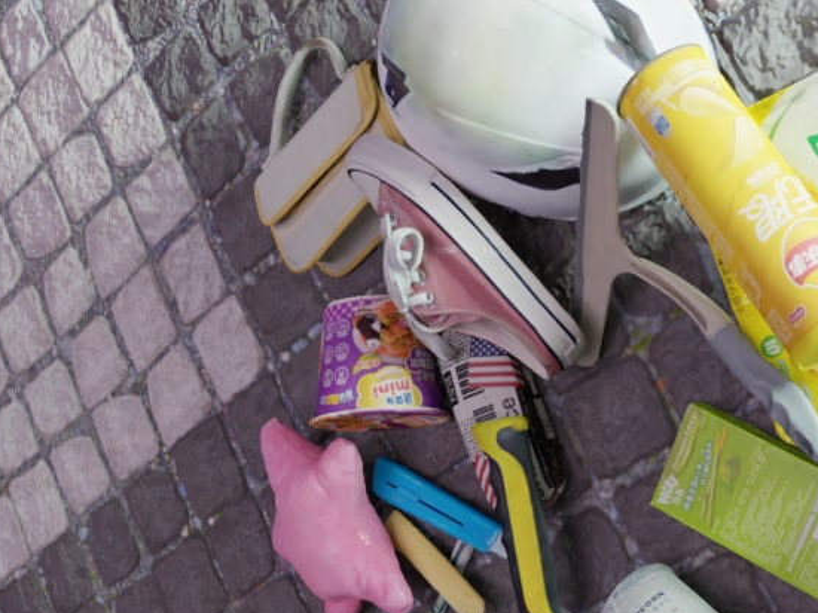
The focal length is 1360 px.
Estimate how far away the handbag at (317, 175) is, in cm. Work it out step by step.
Edge pixels: (335, 45), (288, 270)
Physical span ≈ 19.3 cm
Apparent span = √((335 - 288)² + (270 - 45)²) = 230 px
Distance from the camera = focal length · physical span / apparent span = 1360 · 19.3 / 230 = 114.1 cm
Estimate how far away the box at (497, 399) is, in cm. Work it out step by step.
Edge pixels: (491, 343), (543, 504)
Physical span ≈ 13.4 cm
Apparent span = √((543 - 491)² + (504 - 343)²) = 169 px
Distance from the camera = focal length · physical span / apparent span = 1360 · 13.4 / 169 = 107.8 cm
